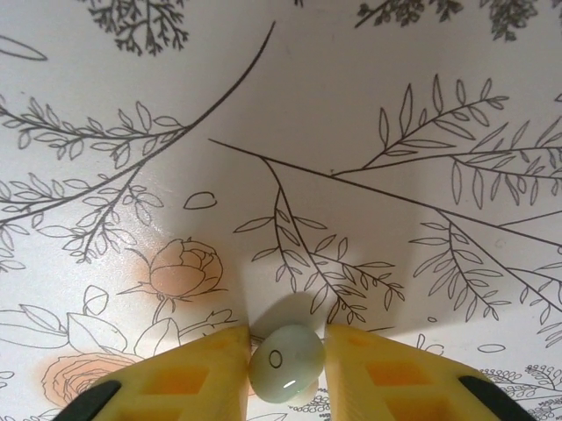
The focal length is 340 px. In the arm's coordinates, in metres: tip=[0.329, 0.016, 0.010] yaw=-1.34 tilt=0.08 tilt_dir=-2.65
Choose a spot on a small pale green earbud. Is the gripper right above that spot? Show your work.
Small pale green earbud: pixel (285, 368)
Going straight down, the gripper lands at: (287, 340)
Gap right in the image ≈ -0.001 m
Gap up in the image ≈ 0.001 m
Image right, in the arm's axes = (cos(yaw), sin(yaw)) = (cos(-1.34), sin(-1.34)) = (0.229, -0.973)
Image up, in the arm's axes = (-sin(yaw), cos(yaw)) = (0.973, 0.229)
Move = gap right · image right + gap up · image up = -0.001 · (0.229, -0.973) + 0.001 · (0.973, 0.229) = (0.001, 0.001) m
Target = tip + move = (0.329, 0.016) + (0.001, 0.001) = (0.330, 0.017) m
Length of the move = √(0.001² + 0.001²) = 0.001 m
Lined up (within 0.02 m)? 0.001 < 0.02, so yes
